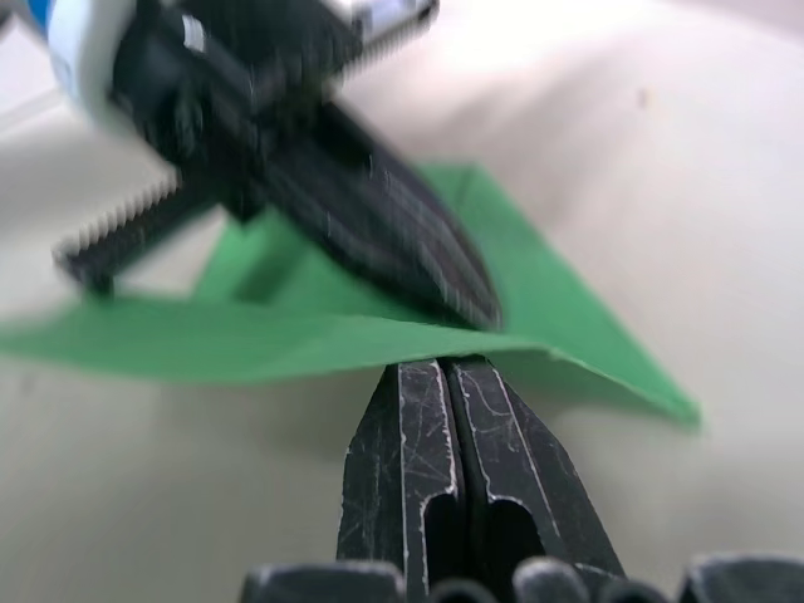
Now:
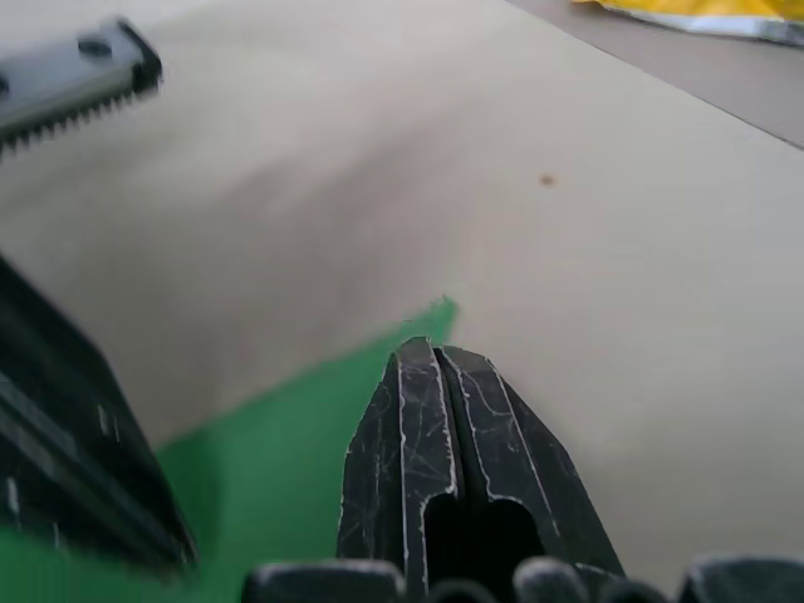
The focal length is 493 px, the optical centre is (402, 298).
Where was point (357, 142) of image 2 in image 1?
[479, 90]
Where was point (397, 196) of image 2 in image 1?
[519, 125]
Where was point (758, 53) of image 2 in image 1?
out of view
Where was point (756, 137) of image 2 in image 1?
out of view
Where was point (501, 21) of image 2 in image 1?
out of view
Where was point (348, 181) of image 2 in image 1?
[478, 118]
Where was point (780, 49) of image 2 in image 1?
out of view
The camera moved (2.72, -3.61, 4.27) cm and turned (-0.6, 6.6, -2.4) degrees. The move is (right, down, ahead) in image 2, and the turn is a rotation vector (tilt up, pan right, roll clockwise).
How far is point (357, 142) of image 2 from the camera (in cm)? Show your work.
Match in image 1: (479, 90)
Lens distortion: small
Corrected for the turn = (479, 90) rotated by (0.6, -6.6, 2.4) degrees = (430, 89)
Shift in x = 430 - 357 = 73 px
Pixels from centre = 430 - 402 = 28 px
Depth = (focal length * move right - pixels from centre * move ahead) / shift = (493 * 2.72 - 28 * 4.27) / 73 = (1340.96 - 119.56) / 73 = 1221.4 / 73 = 16.7 cm
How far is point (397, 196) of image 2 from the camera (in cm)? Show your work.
Match in image 1: (519, 125)
Lens distortion: small
Corrected for the turn = (519, 125) rotated by (0.6, -6.6, 2.4) degrees = (468, 127)
Shift in x = 468 - 397 = 71 px
Pixels from centre = 468 - 402 = 66 px
Depth = (focal length * move right - pixels from centre * move ahead) / shift = (493 * 2.72 - 66 * 4.27) / 71 = (1340.96 - 281.82) / 71 = 1059.14 / 71 = 14.9 cm
